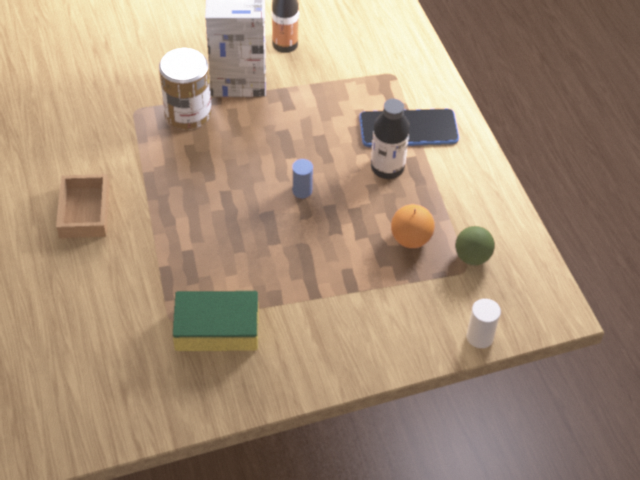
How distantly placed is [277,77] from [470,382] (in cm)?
74.3

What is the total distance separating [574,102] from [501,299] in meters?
1.215

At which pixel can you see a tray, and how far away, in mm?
(83,206), 1723 mm

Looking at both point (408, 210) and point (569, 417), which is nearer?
point (408, 210)

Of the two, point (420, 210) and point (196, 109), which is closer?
point (420, 210)

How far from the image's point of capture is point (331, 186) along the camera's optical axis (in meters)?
1.761

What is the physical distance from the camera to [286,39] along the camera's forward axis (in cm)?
191.4

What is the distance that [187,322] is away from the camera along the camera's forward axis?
5.108 ft

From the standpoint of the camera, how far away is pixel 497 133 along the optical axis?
8.747 feet

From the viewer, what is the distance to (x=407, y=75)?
191.2 centimetres

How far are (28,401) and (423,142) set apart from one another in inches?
28.10

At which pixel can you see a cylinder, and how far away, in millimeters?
(302, 178), 1710 millimeters

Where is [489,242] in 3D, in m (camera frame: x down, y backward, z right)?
(0.004, -1.640, 0.239)

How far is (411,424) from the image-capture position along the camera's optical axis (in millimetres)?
2200

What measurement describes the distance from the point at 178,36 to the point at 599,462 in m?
1.088

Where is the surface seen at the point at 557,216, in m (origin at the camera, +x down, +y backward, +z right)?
(-0.051, -2.519, 0.514)

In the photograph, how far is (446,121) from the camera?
183.8 cm

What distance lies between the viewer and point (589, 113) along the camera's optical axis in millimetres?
2712

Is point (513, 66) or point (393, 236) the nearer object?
point (393, 236)
